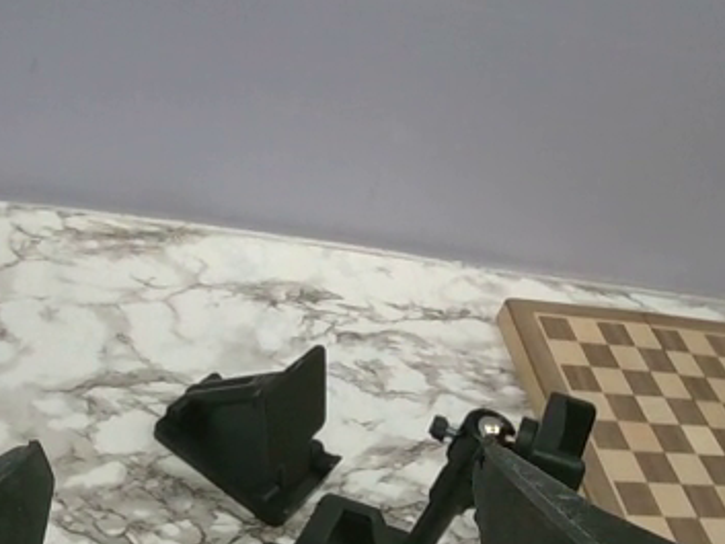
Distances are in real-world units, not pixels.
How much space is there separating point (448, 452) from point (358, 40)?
1.287 feet

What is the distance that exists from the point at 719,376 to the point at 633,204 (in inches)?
7.30

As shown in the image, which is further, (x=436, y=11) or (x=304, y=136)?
(x=304, y=136)

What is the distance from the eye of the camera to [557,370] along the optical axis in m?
0.690

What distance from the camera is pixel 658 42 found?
716 mm

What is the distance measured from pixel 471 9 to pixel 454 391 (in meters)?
0.306

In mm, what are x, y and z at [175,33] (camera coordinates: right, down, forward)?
(-149, -187, 650)

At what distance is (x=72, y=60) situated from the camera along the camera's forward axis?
64.9 cm

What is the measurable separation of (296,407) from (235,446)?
7.1 cm

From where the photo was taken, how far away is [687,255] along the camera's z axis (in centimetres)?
87.3

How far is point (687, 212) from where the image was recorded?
0.835m

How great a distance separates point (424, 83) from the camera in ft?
2.321

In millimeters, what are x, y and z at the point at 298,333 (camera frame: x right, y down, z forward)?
(-54, 52, 672)

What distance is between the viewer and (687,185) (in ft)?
2.674

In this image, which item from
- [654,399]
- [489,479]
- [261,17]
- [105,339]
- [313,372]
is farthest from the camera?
[654,399]

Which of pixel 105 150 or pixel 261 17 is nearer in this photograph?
pixel 261 17

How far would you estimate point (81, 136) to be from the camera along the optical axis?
689 mm

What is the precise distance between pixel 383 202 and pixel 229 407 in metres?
0.291

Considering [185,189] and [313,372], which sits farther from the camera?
[185,189]

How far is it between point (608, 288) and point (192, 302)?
450 mm

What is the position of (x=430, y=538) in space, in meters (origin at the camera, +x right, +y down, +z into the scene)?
(0.038, 0.148, 0.436)

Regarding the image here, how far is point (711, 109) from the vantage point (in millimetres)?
766

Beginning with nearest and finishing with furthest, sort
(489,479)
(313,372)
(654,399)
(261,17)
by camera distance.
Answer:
(489,479) → (313,372) → (261,17) → (654,399)
